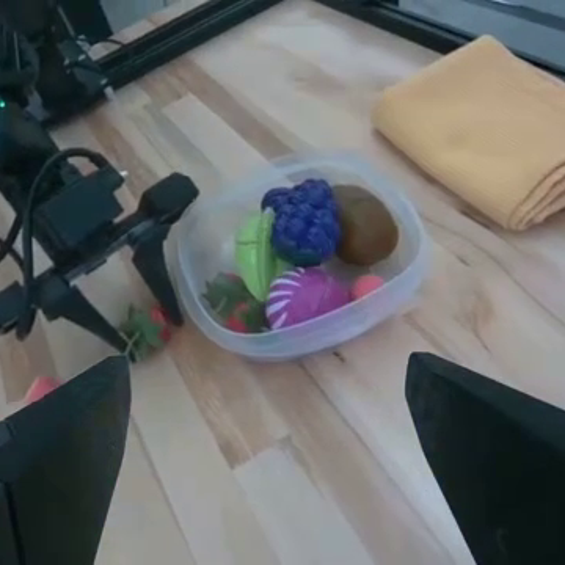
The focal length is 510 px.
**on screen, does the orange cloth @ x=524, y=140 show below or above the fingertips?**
above

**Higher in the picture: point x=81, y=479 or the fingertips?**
the fingertips

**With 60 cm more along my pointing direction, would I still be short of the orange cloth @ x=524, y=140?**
no

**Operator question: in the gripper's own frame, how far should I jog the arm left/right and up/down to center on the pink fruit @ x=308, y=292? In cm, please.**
4.4 cm right / 6.4 cm down

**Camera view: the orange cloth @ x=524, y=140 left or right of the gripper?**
right

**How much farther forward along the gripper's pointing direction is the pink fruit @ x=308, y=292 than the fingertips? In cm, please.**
approx. 21.1 cm

